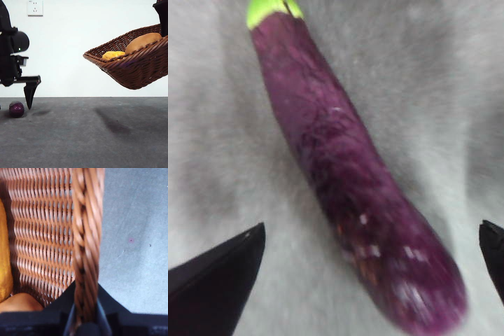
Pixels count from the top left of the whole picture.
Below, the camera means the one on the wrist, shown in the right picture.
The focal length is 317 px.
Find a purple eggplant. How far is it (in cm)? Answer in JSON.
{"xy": [354, 174], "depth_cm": 12.3}
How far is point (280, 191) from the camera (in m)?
0.155
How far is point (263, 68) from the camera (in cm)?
13.5
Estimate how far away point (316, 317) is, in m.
0.158
